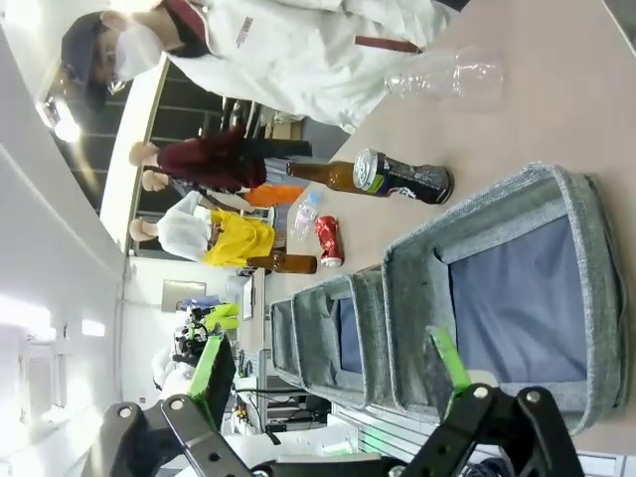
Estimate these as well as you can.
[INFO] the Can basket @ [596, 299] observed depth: 0.21 metres.
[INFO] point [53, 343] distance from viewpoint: 2.57 metres.
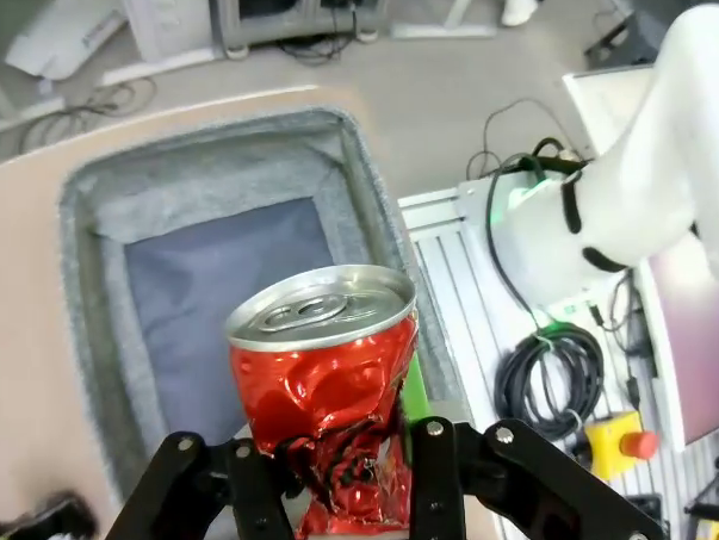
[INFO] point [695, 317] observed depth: 0.51 metres.
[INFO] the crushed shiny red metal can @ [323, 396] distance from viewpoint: 0.11 metres.
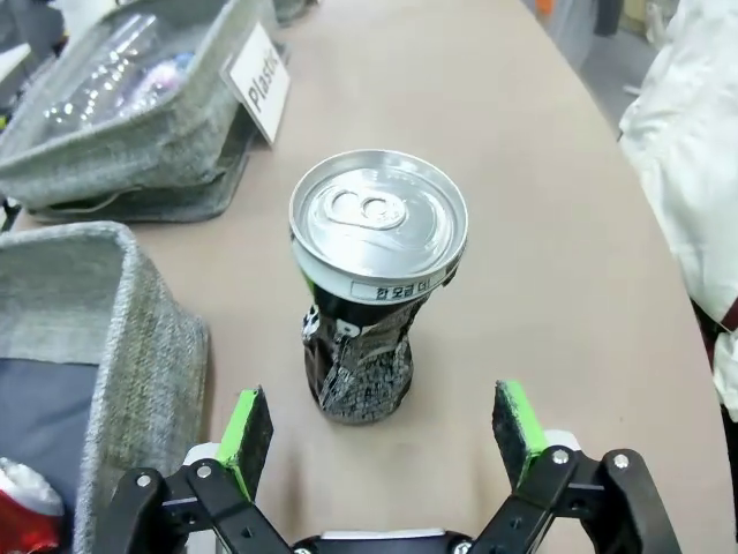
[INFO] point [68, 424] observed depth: 0.20 metres.
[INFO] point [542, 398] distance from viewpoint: 0.22 metres.
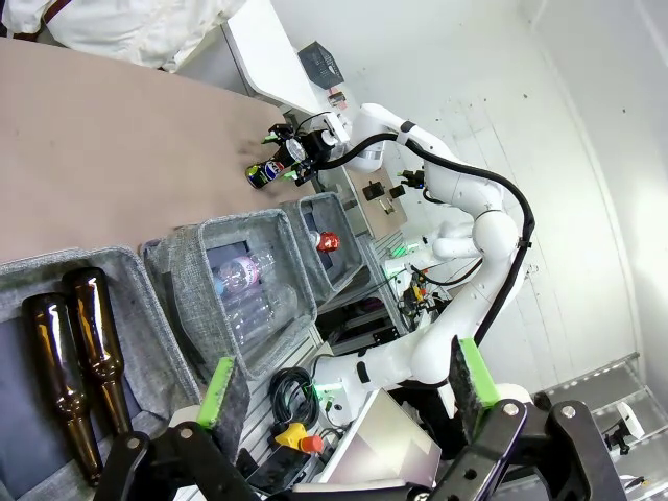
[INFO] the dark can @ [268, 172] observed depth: 0.81 metres.
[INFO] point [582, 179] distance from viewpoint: 2.98 metres.
